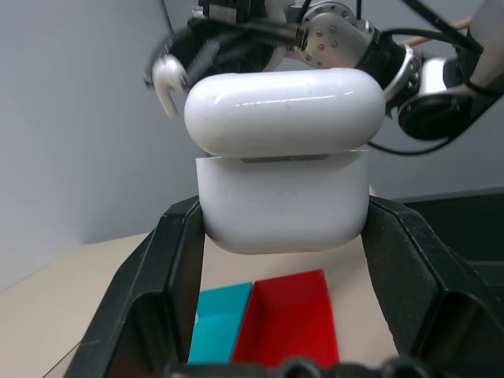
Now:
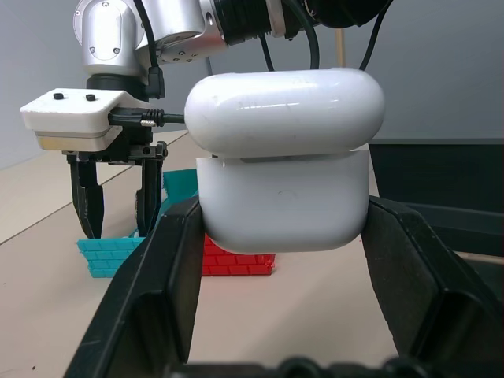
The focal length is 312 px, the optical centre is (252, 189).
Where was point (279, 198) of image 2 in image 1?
moved
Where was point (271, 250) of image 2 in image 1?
on the gripper
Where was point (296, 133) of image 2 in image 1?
moved
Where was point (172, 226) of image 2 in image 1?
on the gripper
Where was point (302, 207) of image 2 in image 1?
moved
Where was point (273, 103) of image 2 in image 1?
moved
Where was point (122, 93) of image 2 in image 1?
hidden
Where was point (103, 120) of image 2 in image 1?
hidden
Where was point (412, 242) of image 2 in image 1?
on the gripper
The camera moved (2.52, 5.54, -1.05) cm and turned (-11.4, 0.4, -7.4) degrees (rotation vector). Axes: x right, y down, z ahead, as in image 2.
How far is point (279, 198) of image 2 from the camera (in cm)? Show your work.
Match in image 1: it moved, so can't triangulate
Depth by eye ≈ 8.4 cm
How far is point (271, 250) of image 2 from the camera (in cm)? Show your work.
Match in image 1: it moves with the camera, so can't triangulate
Depth by eye ≈ 8.9 cm
